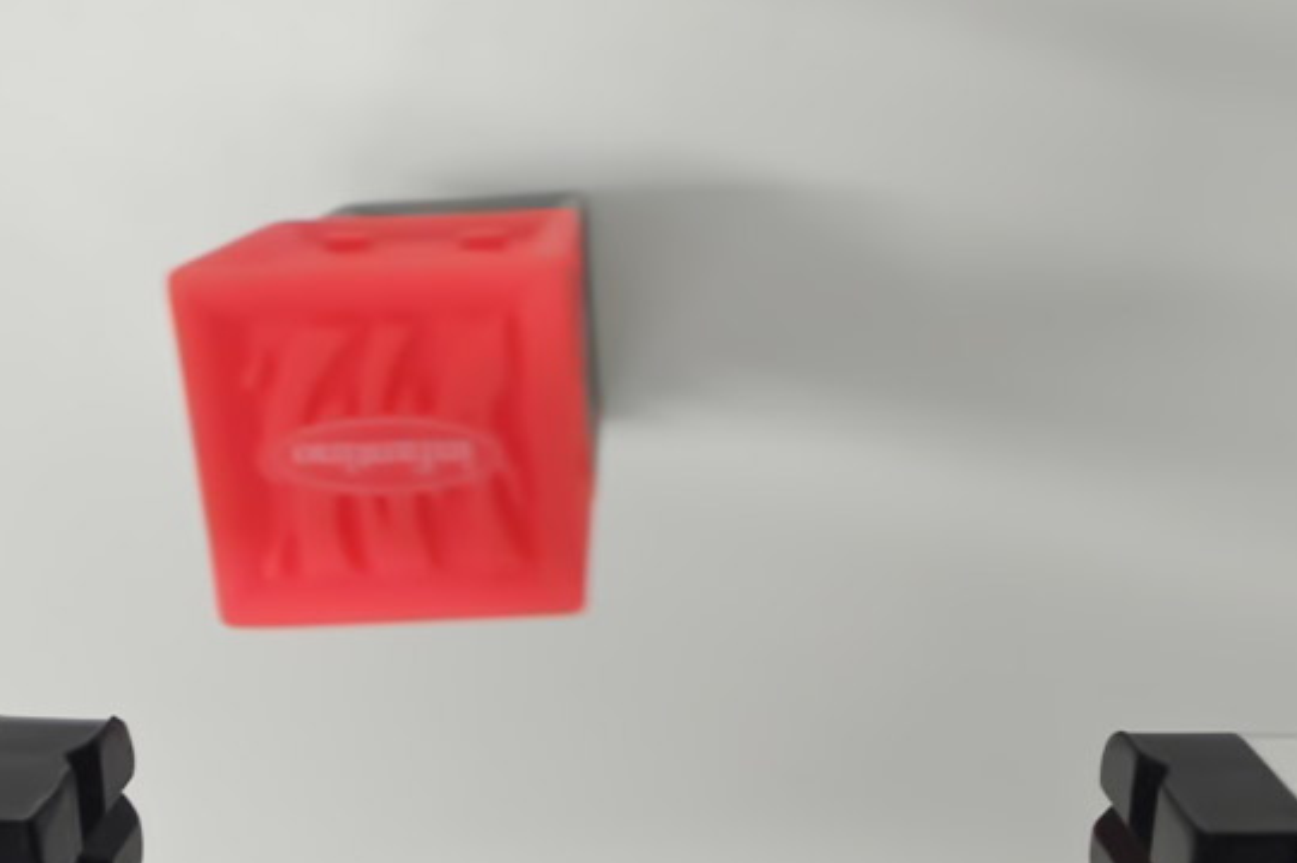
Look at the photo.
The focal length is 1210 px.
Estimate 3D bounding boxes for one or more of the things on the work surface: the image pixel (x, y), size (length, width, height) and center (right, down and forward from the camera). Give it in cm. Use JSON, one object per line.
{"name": "red cube block", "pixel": [391, 408], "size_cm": [5.6, 5.3, 10.7], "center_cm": [-3.6, -1.3, 22.3]}

